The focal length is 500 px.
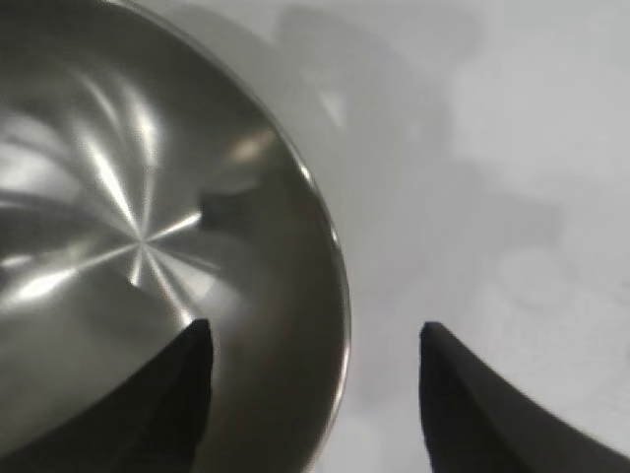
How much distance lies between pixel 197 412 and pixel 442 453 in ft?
0.170

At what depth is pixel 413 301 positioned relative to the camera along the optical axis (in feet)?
0.969

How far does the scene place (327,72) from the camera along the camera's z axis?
275mm

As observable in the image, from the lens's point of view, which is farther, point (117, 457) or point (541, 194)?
point (541, 194)

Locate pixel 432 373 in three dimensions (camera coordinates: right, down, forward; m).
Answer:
(0.024, 0.031, 0.107)

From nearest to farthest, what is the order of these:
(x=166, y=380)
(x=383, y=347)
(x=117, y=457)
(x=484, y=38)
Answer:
(x=117, y=457) < (x=166, y=380) < (x=484, y=38) < (x=383, y=347)

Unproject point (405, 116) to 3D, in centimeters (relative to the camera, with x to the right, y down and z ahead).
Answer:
(4.7, -5.9, 27.5)

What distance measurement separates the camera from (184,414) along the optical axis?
0.319ft

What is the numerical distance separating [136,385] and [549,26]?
0.837 feet

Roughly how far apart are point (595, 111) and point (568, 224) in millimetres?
60

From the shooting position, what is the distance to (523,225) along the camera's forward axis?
27.9 cm

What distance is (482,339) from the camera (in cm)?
29.5

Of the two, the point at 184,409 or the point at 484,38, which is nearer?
the point at 184,409

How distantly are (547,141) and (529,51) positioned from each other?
4.7 cm

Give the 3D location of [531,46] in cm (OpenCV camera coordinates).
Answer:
(10.8, -9.1, 25.8)

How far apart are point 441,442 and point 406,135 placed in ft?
0.650

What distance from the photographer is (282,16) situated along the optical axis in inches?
10.67

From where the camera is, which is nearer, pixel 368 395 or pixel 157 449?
pixel 157 449

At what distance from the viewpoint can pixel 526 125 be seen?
0.268 meters

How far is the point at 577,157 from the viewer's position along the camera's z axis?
10.57 inches

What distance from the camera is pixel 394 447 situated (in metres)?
0.317

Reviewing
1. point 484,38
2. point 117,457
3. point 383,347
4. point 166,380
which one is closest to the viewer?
point 117,457

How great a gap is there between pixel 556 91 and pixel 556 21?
0.111 ft
